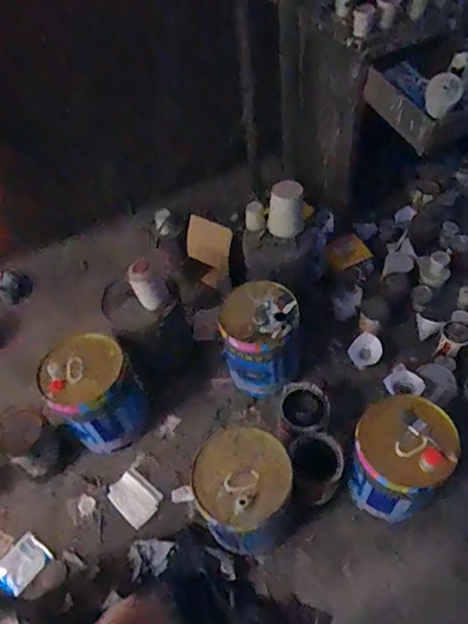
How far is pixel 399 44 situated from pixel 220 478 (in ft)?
5.73

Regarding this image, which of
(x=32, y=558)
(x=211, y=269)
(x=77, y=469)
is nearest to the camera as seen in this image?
(x=32, y=558)

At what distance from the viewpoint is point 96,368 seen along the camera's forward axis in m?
1.47

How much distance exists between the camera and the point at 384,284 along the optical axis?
1.97 m

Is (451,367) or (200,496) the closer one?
(200,496)

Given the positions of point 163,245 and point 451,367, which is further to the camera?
point 163,245

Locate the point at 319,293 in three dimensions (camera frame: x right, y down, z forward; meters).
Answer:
(0.349, -0.072, 1.915)

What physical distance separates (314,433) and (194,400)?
50.9 centimetres

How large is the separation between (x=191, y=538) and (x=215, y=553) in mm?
89

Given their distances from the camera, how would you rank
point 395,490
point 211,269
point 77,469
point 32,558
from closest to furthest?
1. point 395,490
2. point 32,558
3. point 77,469
4. point 211,269

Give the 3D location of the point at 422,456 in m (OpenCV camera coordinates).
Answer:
(0.481, 0.370, 1.160)

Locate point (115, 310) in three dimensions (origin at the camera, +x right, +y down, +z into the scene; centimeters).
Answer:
(-40.5, -0.3, 164.9)

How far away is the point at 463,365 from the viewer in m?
1.65

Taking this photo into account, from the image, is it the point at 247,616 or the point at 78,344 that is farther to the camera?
the point at 78,344

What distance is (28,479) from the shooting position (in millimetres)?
1544

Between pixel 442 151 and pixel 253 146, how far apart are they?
881 mm

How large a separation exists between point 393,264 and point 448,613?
1.30m

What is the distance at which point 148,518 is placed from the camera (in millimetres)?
1467

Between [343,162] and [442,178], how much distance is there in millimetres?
514

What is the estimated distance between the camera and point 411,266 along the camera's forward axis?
1.99 metres

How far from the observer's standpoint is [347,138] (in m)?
2.06

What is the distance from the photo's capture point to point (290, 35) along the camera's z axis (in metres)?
1.90

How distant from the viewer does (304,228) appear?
5.869 ft
